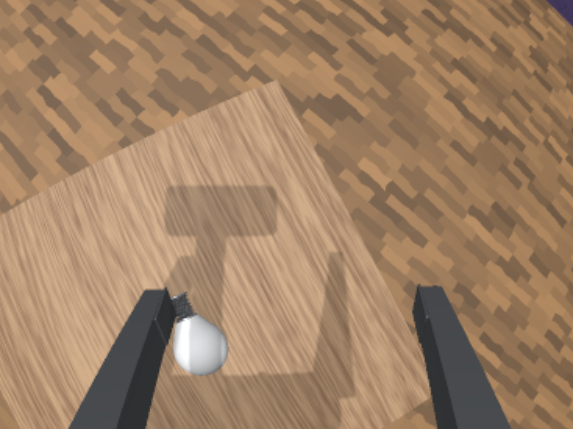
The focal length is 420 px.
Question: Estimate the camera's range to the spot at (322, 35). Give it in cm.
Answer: 33.7 cm from the camera.

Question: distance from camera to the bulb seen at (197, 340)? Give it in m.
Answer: About 0.254 m from the camera.

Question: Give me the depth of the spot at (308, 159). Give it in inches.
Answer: The spot at (308, 159) sits about 12.5 in away.

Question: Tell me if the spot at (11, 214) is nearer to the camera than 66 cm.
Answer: Yes.

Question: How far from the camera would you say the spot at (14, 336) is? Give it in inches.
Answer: About 10.7 in from the camera.

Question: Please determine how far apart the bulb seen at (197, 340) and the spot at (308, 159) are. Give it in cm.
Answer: Estimated: 15.6 cm.

